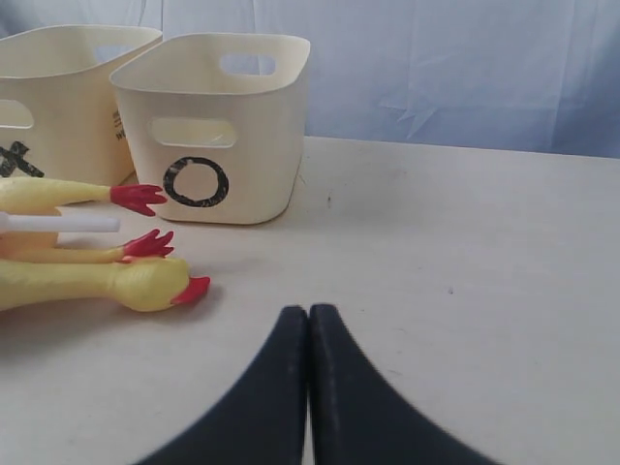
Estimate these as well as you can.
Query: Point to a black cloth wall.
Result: no black cloth wall visible
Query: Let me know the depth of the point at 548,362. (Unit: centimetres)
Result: 34.4
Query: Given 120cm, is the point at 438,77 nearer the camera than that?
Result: yes
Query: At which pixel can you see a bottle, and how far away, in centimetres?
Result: not in this picture
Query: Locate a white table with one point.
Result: 484,252
